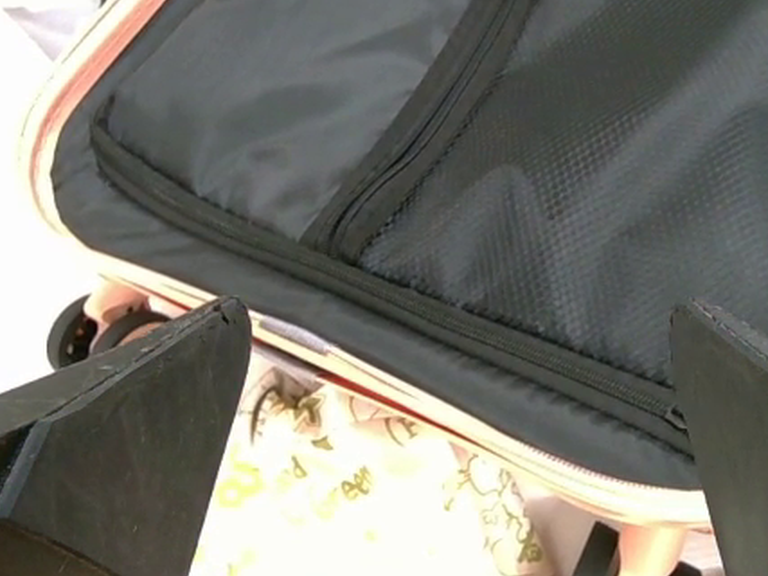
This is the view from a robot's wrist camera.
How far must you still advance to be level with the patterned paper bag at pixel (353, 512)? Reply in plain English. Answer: Still 0.021 meters.
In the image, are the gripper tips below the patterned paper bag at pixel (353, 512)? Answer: No.
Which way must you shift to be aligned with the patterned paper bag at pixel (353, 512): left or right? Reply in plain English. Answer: I'd say left.
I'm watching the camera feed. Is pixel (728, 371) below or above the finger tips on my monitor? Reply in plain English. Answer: In the picture, pixel (728, 371) is below the finger tips.
